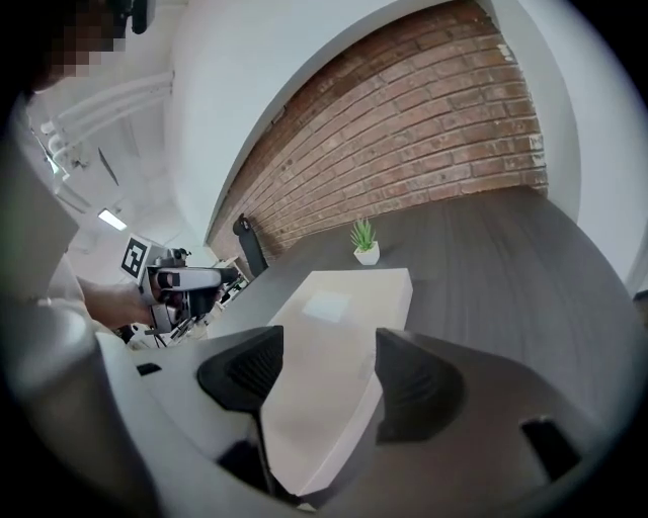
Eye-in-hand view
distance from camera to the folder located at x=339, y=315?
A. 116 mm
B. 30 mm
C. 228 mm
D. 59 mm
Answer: C.
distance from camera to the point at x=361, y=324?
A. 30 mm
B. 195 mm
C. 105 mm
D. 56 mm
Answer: B.
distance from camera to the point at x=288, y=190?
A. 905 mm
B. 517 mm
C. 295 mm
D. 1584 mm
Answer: A.
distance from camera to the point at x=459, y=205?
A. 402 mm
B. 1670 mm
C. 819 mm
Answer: A.
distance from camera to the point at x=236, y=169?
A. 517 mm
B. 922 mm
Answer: B.
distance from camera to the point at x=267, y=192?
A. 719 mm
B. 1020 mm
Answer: B.
